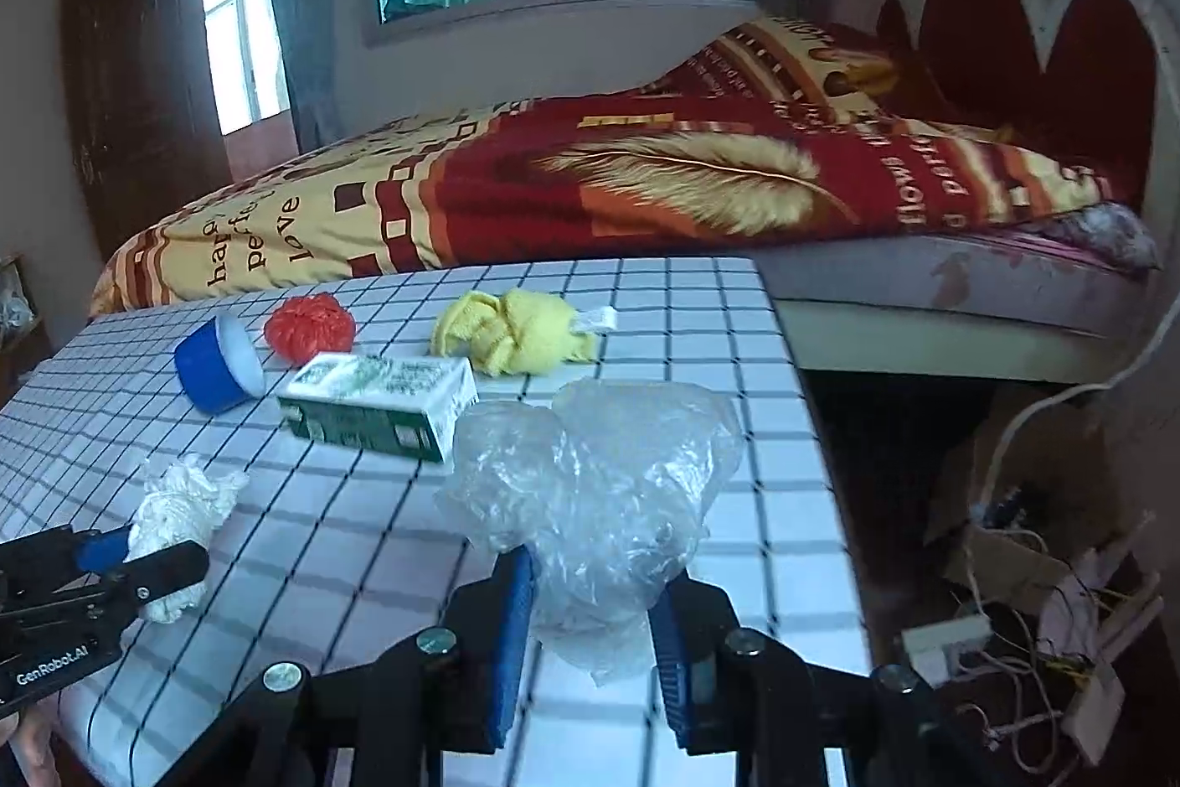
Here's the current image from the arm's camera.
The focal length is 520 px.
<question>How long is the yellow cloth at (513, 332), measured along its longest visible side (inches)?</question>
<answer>4.1 inches</answer>
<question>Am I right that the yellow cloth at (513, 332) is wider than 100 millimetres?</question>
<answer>no</answer>
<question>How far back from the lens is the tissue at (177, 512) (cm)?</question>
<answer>17.0 centimetres</answer>
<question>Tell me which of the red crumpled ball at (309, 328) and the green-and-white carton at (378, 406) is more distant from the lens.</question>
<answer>the red crumpled ball</answer>
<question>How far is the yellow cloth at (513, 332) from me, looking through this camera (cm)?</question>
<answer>32.3 centimetres</answer>
